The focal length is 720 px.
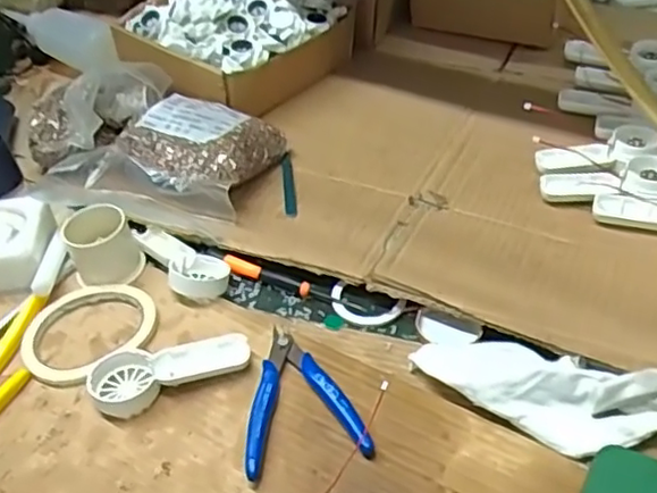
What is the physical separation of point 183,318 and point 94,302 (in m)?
0.077

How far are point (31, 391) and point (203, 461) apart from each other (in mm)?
149

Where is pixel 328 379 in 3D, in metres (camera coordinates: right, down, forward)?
(0.000, 0.092, 0.495)

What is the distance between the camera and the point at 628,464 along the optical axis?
37.9 cm

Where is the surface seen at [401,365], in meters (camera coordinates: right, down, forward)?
(0.052, 0.085, 0.514)

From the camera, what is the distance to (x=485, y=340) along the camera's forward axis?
0.510 metres

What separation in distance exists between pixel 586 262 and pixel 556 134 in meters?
0.203

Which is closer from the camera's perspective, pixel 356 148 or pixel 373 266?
pixel 373 266

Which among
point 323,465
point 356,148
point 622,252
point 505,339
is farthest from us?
point 356,148

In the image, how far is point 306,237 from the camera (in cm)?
60.1

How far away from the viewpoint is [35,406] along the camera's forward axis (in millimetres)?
505

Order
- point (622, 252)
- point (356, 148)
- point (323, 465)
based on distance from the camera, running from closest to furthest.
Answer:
point (323, 465)
point (622, 252)
point (356, 148)

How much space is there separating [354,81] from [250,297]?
340 millimetres

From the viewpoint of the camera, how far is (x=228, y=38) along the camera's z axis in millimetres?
729

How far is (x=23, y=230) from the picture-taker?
598 mm

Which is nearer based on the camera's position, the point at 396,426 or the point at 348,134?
the point at 396,426

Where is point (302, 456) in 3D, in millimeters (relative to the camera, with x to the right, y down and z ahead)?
(-17, 133, 456)

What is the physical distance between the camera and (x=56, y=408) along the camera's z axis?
502mm

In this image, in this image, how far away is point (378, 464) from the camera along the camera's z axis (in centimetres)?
44.5

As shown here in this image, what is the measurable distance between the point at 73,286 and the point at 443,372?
30.8cm

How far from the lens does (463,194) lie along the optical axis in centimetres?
63.6

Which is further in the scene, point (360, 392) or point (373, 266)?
point (373, 266)

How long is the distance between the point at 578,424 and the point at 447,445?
8.4cm
